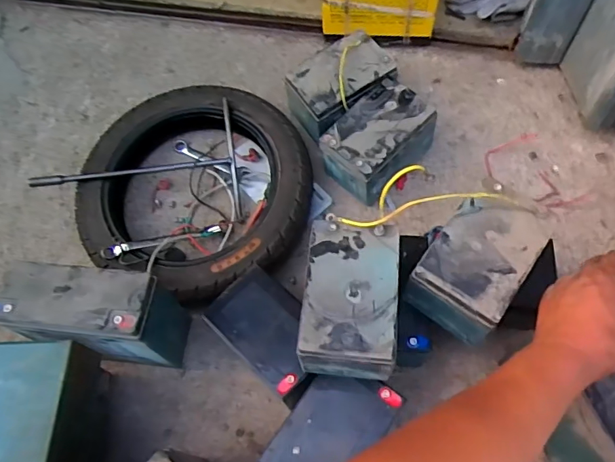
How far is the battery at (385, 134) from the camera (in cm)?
71.6
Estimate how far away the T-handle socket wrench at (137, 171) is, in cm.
74.5
